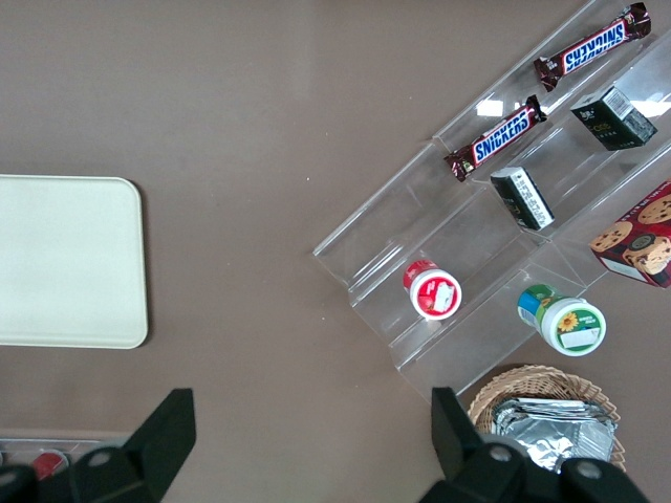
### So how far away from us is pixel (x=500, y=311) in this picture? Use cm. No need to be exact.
53 centimeters

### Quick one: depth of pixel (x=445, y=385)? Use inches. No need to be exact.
21 inches

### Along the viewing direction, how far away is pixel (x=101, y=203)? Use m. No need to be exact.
0.61 meters

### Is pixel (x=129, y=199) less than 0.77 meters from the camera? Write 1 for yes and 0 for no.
1

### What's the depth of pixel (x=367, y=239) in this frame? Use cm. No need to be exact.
60 centimeters

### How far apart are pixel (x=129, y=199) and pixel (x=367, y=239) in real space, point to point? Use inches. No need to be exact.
14 inches

